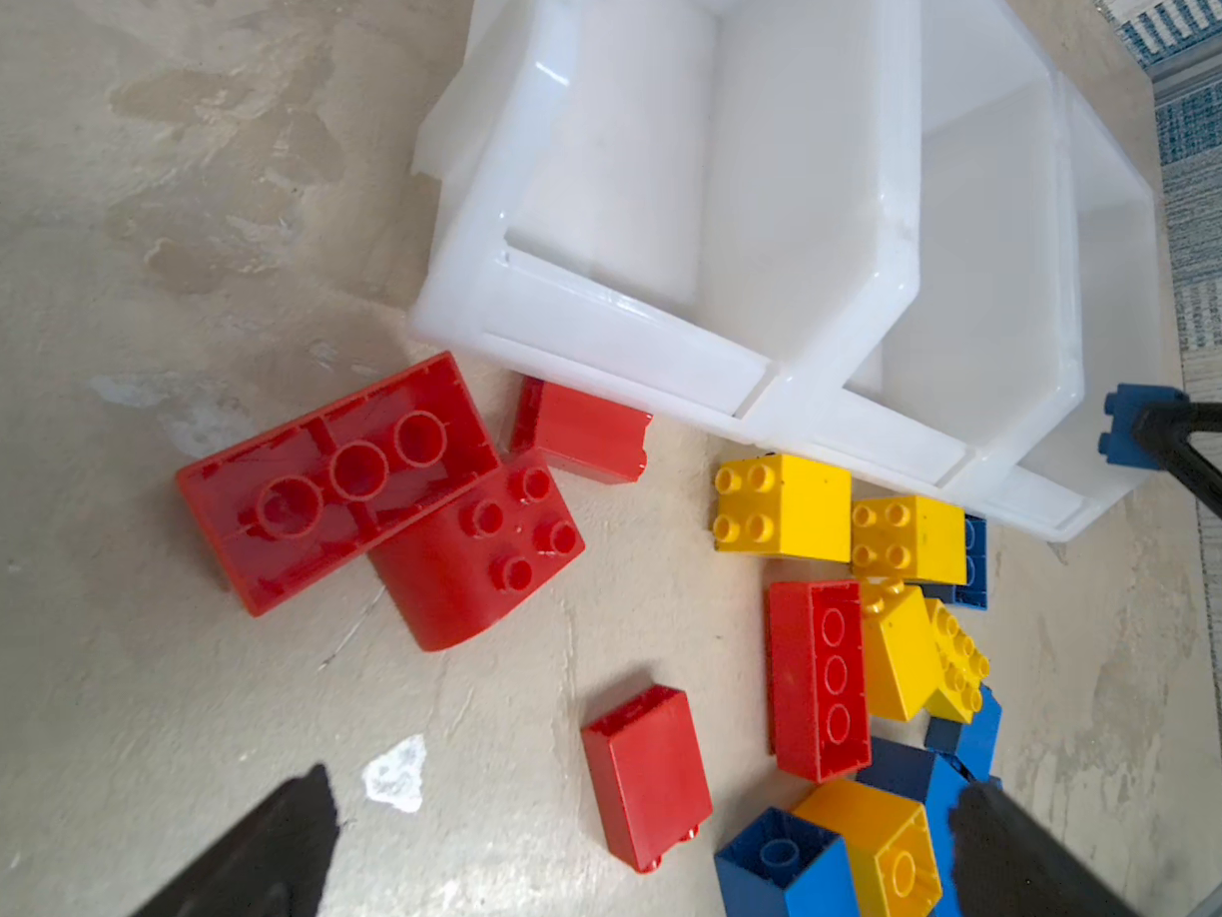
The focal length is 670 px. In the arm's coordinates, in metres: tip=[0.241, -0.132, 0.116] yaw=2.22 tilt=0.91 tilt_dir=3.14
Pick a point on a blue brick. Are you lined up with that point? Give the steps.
Blue brick: pixel (788, 888)
Where the gripper would land, going straight down: (411, 722)
Error right in the image ≈ 0.110 m
Error up in the image ≈ -0.053 m
Image right, in the arm's axes = (cos(yaw), sin(yaw)) = (cos(2.22), sin(2.22)) = (-0.605, 0.797)
Image up, in the arm's axes = (-sin(yaw), cos(yaw)) = (-0.797, -0.605)
Move = error right * image right + error up * image up = 0.110 * (-0.605, 0.797) + (-0.053) * (-0.797, -0.605) = (-0.024, 0.120) m
Target = tip + move = (0.241, -0.132) + (-0.024, 0.120) = (0.217, -0.012) m
Distance to move = sqrt((-0.024)^2 + 0.120^2) = 0.122 m
Lined up (within 0.02 m)? 0.122 >= 0.02, so no
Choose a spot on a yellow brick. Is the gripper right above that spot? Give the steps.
Yellow brick: pixel (781, 496)
Where the gripper would land, going straight down: (411, 722)
Error right in the image ≈ 0.107 m
Error up in the image ≈ 0.060 m
Image right, in the arm's axes = (cos(yaw), sin(yaw)) = (cos(2.22), sin(2.22)) = (-0.605, 0.797)
Image up, in the arm's axes = (-sin(yaw), cos(yaw)) = (-0.797, -0.605)
Move = error right * image right + error up * image up = 0.107 * (-0.605, 0.797) + 0.060 * (-0.797, -0.605) = (-0.113, 0.049) m
Target = tip + move = (0.241, -0.132) + (-0.113, 0.049) = (0.128, -0.083) m
Distance to move = sqrt((-0.113)^2 + 0.049^2) = 0.123 m
Lined up (within 0.02 m)? 0.123 >= 0.02, so no
